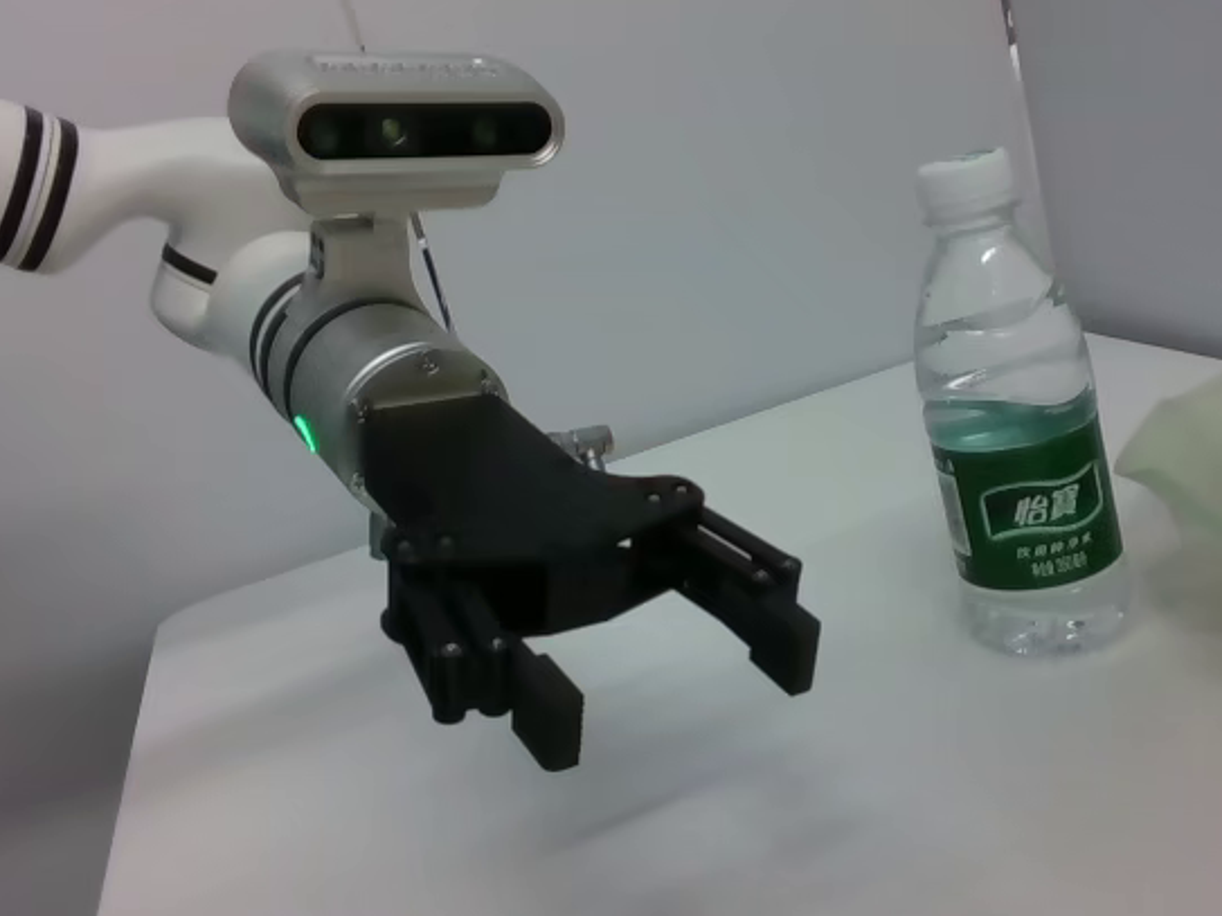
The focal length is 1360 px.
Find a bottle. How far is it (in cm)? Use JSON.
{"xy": [1002, 356], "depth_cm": 45.6}
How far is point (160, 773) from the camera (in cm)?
59.1
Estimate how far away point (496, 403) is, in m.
0.398
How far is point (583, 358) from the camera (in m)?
0.868
